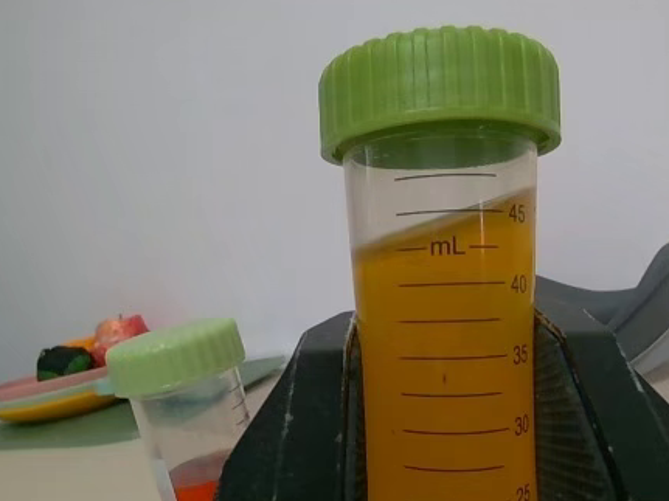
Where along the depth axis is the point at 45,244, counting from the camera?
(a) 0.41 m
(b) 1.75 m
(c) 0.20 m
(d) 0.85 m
(d)
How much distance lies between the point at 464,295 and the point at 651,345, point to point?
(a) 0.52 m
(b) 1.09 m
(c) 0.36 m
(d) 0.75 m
(c)
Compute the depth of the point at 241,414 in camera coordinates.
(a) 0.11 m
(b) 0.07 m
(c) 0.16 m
(c)
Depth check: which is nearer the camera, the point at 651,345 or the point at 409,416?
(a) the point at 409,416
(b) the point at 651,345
(a)
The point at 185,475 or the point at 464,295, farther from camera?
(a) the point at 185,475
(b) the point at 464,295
(a)
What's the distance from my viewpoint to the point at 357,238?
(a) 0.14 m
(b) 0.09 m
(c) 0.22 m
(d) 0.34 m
(b)
